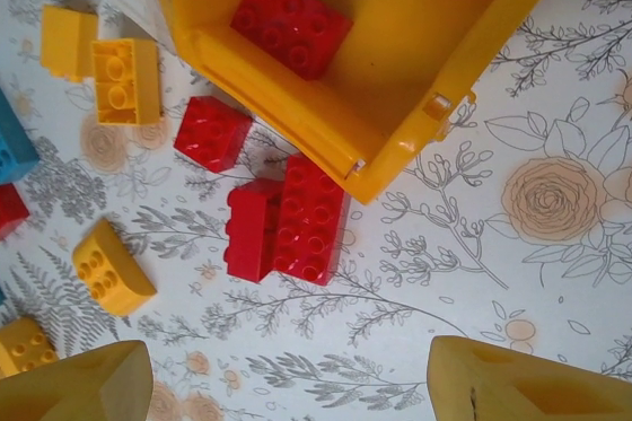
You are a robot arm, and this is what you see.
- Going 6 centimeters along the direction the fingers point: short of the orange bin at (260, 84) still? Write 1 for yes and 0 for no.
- 1
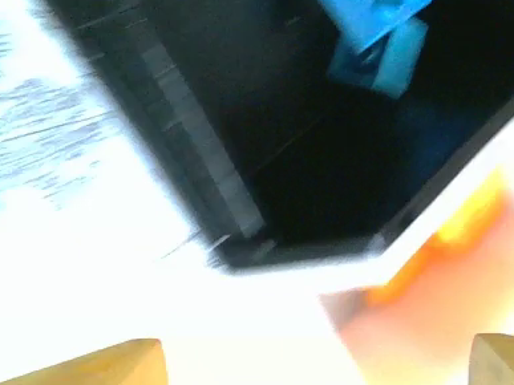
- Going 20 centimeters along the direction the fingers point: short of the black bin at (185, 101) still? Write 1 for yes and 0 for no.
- 0
